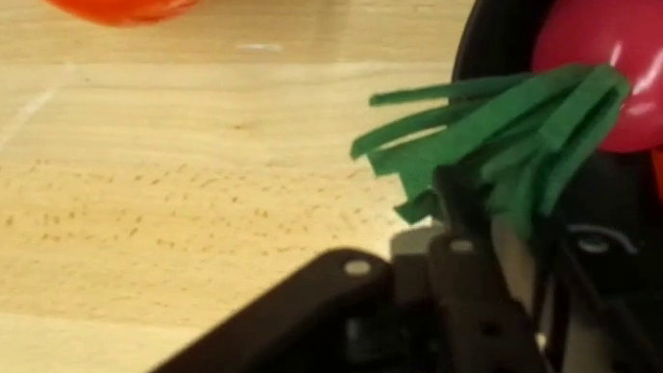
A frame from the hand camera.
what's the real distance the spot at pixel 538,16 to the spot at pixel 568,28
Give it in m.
approximately 0.016 meters
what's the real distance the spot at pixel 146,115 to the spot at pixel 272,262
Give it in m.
approximately 0.080 meters
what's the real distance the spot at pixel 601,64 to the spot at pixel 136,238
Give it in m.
approximately 0.221 meters
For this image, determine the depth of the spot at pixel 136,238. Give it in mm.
approximately 319 millimeters
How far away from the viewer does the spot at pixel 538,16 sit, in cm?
approximately 19.7 centimeters
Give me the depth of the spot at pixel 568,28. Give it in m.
approximately 0.182 meters
